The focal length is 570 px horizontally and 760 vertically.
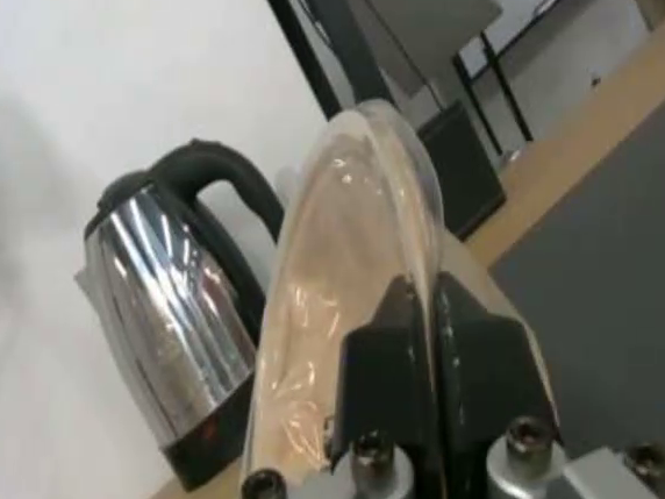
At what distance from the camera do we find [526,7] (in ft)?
8.98

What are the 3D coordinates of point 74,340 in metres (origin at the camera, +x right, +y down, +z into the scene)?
(-0.314, 0.084, 0.715)

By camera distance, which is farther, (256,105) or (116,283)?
(256,105)

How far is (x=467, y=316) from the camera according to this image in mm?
125

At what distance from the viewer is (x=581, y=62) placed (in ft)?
9.15

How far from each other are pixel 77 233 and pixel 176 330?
21.7cm

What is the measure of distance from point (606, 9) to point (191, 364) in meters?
2.88

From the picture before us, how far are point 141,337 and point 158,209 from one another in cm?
9.7

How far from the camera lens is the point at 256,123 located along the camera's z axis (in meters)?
0.70

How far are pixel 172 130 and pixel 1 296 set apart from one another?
0.25 m

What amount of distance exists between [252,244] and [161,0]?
0.24 meters

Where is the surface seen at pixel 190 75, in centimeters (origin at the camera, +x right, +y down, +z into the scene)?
(-16.7, -15.5, 69.0)

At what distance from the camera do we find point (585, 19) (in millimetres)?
2782

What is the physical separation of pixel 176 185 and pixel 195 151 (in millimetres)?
34

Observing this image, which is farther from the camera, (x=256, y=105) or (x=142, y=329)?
(x=256, y=105)

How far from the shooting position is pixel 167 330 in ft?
1.85

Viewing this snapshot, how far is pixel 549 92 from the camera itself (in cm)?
281.9

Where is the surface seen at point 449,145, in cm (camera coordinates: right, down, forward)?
(13.5, -8.8, 64.0)

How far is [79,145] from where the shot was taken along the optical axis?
2.256 feet

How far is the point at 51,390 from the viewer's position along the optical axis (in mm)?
721

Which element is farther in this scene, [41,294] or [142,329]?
[41,294]
